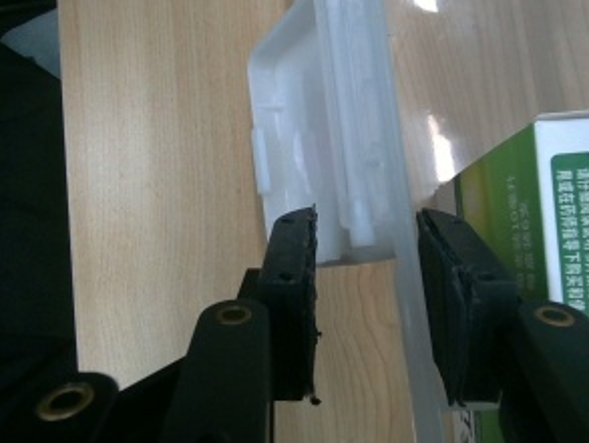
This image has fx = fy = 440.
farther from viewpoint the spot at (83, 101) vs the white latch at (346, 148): The spot at (83, 101).
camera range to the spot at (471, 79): 17.9cm.
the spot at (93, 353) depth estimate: 18.9cm.
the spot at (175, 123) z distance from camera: 19.4cm.
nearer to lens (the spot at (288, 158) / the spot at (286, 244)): The spot at (286, 244).
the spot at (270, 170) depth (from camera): 13.6cm.
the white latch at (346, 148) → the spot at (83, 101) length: 15.8cm.
